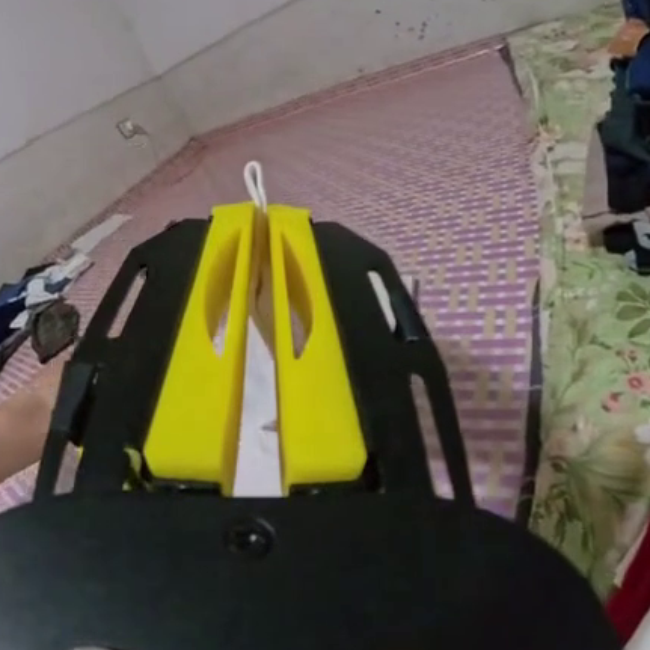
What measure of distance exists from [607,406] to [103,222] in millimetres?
2071

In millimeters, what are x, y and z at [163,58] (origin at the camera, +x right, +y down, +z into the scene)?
(-901, -1476, 1971)

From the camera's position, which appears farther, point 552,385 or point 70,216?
point 70,216

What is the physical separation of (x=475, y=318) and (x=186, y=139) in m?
2.24

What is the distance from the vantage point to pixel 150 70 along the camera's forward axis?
200.5 centimetres

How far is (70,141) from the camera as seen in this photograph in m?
1.69

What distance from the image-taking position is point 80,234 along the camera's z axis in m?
1.80

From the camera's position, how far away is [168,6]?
170.3 centimetres

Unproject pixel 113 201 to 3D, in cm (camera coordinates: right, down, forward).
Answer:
(-107.0, -59.2, 193.2)

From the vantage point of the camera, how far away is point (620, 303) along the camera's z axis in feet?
1.40

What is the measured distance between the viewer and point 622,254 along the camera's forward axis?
17.96 inches

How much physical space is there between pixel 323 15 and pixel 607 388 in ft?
5.95

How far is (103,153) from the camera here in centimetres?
184.7

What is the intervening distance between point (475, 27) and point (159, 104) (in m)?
1.75

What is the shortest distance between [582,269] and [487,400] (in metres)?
0.20

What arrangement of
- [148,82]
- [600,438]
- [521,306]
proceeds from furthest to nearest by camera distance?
[148,82]
[521,306]
[600,438]

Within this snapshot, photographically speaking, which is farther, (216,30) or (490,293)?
(216,30)

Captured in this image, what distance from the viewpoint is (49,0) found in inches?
56.41

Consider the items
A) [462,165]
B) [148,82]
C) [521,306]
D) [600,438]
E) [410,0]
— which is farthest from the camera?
[148,82]

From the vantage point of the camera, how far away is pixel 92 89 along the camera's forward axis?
174.2cm

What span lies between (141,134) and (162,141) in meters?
0.14

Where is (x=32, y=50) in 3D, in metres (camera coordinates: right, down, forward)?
(-1.404, -1.248, 1.439)

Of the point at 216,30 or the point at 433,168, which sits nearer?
the point at 433,168
